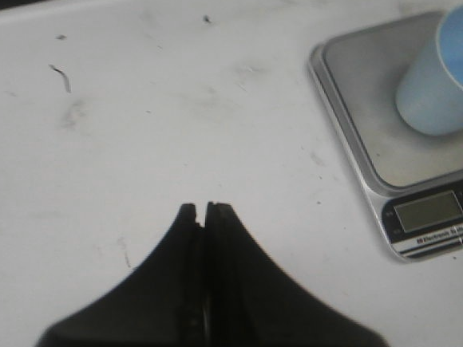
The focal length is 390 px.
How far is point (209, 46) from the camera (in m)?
0.390
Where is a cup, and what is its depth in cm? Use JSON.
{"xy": [429, 91], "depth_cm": 27.1}
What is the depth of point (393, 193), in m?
0.311
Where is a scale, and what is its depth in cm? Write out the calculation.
Location: (409, 169)
Edge pixels: (372, 28), (431, 256)
Size in pixels = sqrt((431 - 372)**2 + (256 - 28)**2) = 236 px
True size ~ 20.0 cm
Depth = focal length * true size / size in pixels = 390 * 20.0 / 236 = 33.1 cm
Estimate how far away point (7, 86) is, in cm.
37.0
